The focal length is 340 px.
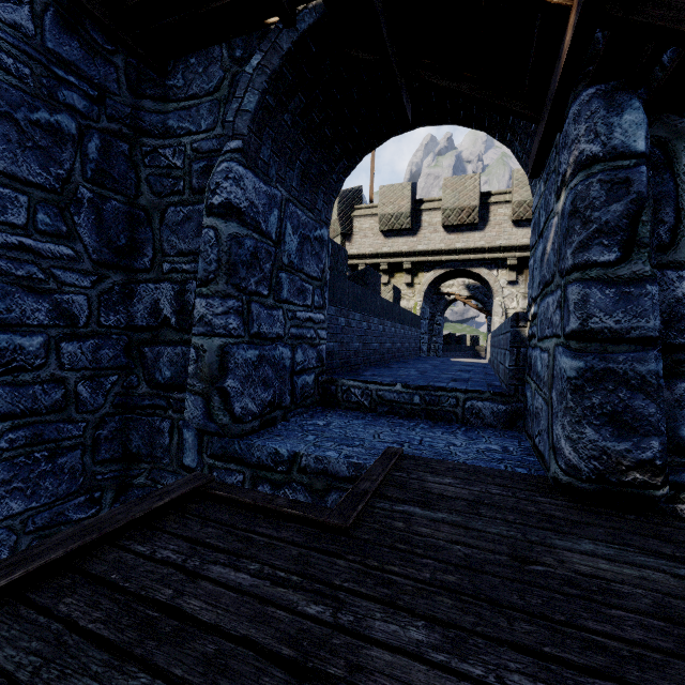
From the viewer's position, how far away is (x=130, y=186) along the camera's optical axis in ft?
12.7

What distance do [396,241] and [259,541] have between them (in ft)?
46.1

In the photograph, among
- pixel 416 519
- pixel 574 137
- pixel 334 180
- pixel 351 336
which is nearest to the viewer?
pixel 416 519

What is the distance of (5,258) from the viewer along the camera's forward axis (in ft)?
9.75

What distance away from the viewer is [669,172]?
2.25 meters

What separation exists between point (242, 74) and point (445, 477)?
4.31 m

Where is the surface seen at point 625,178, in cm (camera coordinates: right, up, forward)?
(177, 103, 214)

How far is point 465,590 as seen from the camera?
1.47 meters

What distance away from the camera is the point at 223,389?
3322 mm

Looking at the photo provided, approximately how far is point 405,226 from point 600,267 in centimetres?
1265

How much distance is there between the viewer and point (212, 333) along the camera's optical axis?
3301mm

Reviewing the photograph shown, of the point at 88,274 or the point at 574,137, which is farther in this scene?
the point at 88,274

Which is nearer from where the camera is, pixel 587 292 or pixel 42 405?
pixel 587 292

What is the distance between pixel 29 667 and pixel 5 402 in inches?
112

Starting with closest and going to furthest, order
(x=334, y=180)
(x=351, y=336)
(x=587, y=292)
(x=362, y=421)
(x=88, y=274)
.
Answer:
(x=587, y=292) → (x=88, y=274) → (x=362, y=421) → (x=334, y=180) → (x=351, y=336)

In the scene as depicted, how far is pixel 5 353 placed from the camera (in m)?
3.00

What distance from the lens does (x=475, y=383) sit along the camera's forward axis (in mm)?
5305

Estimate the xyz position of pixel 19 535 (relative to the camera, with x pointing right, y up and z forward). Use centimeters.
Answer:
(-296, -177, 315)

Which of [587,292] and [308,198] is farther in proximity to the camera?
[308,198]

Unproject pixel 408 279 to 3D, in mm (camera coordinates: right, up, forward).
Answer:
(2808, 2671, 14609)

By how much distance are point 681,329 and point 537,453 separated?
156 cm

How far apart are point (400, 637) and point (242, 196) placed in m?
3.52

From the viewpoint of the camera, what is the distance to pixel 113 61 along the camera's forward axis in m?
3.73
